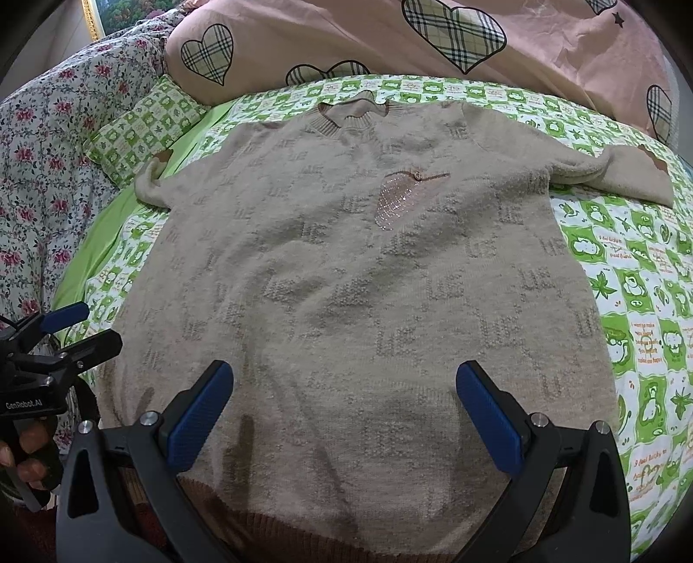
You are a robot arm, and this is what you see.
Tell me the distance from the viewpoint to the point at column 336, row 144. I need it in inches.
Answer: around 12.6 inches
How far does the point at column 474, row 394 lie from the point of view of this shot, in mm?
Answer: around 96 millimeters
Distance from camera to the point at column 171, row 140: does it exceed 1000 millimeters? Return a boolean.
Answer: false
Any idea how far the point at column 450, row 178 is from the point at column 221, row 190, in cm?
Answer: around 27.6 centimeters
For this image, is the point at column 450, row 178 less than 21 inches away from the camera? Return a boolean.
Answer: true
